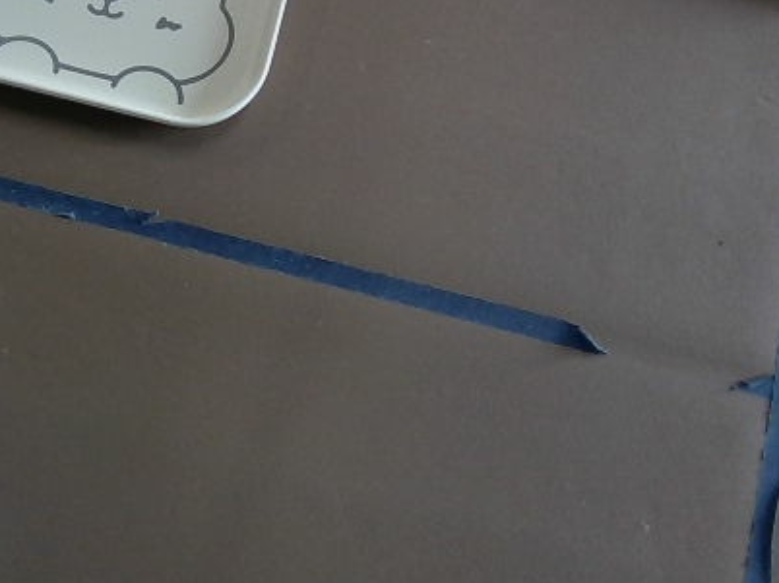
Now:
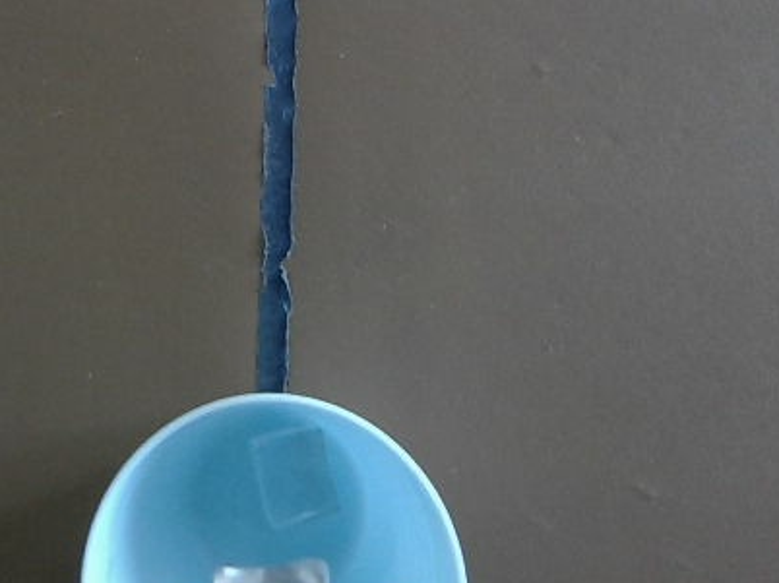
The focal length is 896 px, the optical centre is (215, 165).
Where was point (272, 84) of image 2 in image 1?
out of view
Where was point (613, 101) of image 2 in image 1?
[39, 328]
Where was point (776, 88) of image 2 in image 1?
[156, 347]
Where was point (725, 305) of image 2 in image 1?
[68, 500]
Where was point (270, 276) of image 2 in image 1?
out of view
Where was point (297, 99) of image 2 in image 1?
out of view
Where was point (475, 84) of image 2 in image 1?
out of view
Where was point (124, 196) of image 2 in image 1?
out of view
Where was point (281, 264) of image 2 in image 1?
out of view
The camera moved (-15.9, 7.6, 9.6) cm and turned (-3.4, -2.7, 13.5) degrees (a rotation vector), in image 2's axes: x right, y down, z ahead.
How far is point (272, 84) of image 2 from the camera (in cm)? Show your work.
In image 1: out of view, so can't triangulate
Estimated depth ≈ 27.9 cm
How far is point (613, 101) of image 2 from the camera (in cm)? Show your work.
In image 1: (39, 328)
Lens distortion: small
Corrected for the turn = (39, 328) rotated by (3.4, 2.7, -13.5) degrees = (120, 304)
Disparity in x = 120 - 613 = -493 px
Pixels from centre = 120 - 215 = -95 px
Depth = (focal length × move right - pixels from centre × move ahead) / disparity = (896 × (-15.9) - (-95) × 9.6) / (-493) = (-14246.4 - (-912)) / (-493) = -13334.4 / (-493) = 27.0 cm
